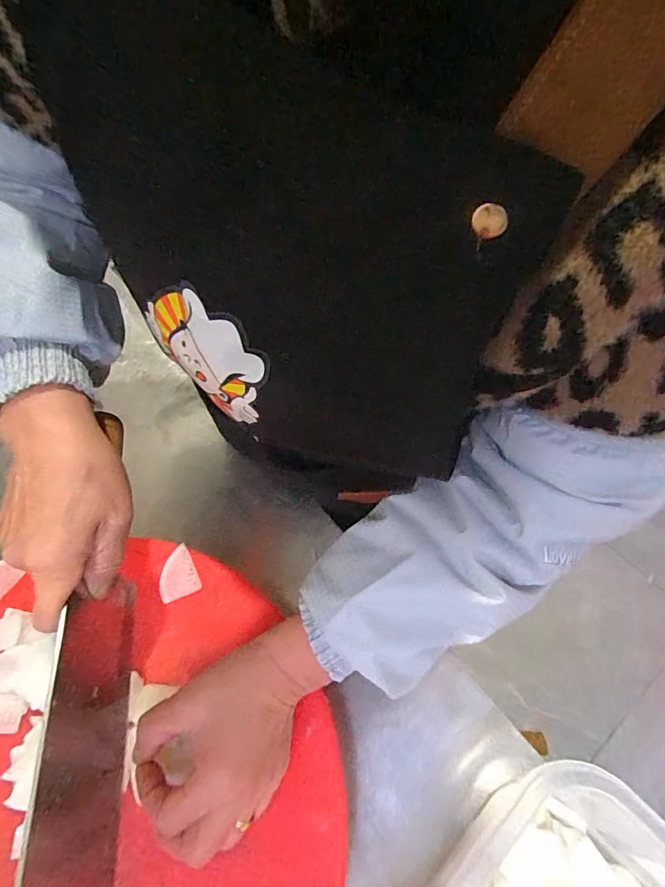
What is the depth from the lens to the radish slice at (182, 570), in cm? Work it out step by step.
Edge pixels: (177, 546), (195, 592)
True size parallel to the image plane: about 4.4 cm
Apparent size = sqrt((195 - 177)^2 + (592 - 546)^2) = 49 px
Focal length: about 450 px
Depth = focal length * true size / apparent size = 450 * 4.4 / 49 = 40.4 cm
